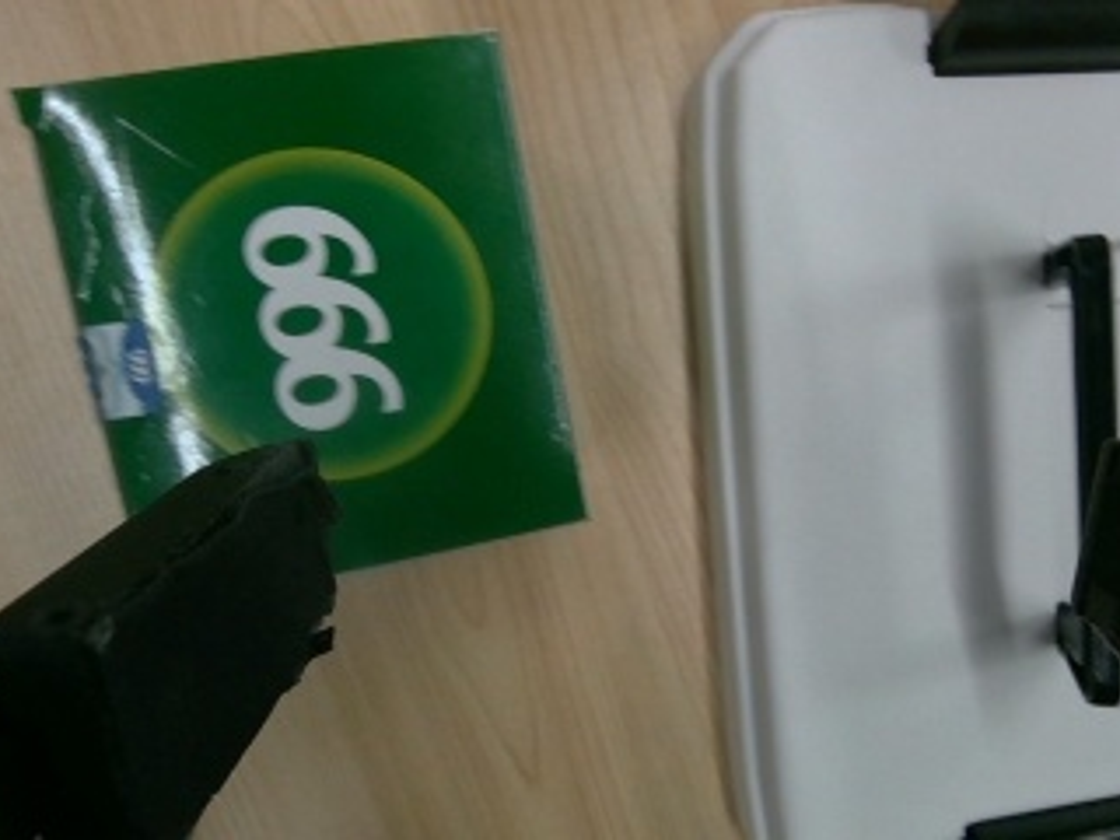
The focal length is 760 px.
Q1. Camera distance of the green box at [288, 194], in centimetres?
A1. Looks like 12.2 centimetres.

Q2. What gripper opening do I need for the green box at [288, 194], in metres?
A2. Approximately 0.073 metres.

